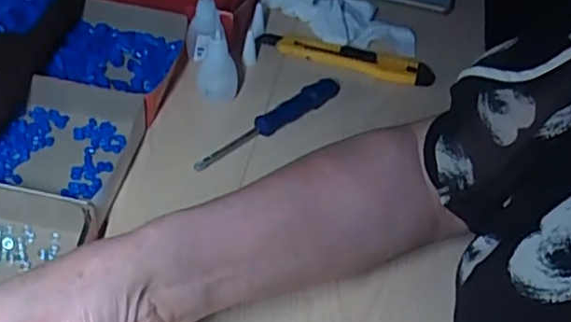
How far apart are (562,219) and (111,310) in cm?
21.4

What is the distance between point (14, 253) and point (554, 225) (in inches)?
13.45

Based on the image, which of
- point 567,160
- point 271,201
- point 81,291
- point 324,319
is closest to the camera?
point 81,291

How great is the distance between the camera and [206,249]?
0.328 metres

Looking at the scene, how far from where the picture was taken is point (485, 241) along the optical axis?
1.199ft

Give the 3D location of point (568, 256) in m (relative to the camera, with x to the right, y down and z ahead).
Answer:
(0.128, 0.043, 0.290)

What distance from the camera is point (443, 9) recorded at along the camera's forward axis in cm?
72.3

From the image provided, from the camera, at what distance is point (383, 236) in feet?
1.372

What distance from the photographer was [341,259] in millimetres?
406

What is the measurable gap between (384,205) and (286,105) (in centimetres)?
18.3

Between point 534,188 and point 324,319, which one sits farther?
point 324,319

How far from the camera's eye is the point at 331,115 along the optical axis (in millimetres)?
584

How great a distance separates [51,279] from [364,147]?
218 mm

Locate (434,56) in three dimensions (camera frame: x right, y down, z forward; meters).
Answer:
(0.169, -0.119, 0.725)

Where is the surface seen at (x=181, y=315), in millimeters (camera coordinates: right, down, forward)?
(-53, 79, 326)

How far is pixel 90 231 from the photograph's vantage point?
0.440 metres

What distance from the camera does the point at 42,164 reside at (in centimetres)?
49.3

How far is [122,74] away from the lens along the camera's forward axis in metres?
0.567

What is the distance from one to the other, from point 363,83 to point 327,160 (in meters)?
0.220

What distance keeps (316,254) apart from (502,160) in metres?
0.121

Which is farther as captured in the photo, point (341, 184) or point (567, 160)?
point (341, 184)

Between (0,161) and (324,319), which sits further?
(0,161)

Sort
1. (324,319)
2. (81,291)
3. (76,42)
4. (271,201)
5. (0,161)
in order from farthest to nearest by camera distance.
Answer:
(76,42) → (0,161) → (324,319) → (271,201) → (81,291)
